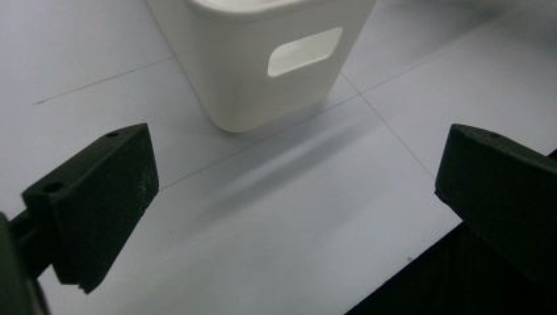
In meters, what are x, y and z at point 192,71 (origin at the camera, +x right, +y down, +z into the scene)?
(-0.050, -0.050, 0.166)

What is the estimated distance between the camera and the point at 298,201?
0.558 ft

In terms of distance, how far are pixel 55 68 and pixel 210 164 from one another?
132mm

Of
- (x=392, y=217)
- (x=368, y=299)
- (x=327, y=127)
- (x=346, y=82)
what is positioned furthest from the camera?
(x=346, y=82)

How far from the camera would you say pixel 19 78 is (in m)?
0.189

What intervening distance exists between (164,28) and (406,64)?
0.189m

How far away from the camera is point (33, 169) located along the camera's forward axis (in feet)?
0.531

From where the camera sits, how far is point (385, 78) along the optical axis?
22.4cm

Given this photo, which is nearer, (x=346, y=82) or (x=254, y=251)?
(x=254, y=251)

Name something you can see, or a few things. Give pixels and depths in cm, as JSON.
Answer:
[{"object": "white bin", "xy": [263, 53], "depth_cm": 12.2}]

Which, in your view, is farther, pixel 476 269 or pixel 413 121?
pixel 413 121

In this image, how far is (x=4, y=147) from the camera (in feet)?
0.545

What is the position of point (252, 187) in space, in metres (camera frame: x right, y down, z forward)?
(-0.015, 0.018, 0.171)

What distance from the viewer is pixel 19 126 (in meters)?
0.173

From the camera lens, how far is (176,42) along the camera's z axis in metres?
0.177

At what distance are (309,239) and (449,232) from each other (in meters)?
0.087

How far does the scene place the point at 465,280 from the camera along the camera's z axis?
0.521 ft

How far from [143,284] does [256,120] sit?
0.107 meters
